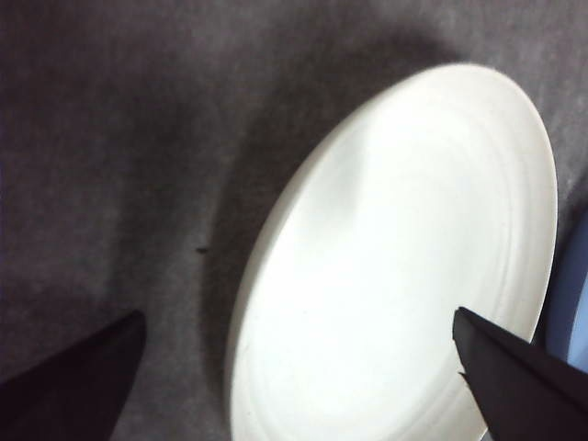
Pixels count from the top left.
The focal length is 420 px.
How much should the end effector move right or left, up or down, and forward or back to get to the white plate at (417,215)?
right by 5.2 cm, up by 0.7 cm, forward by 7.4 cm

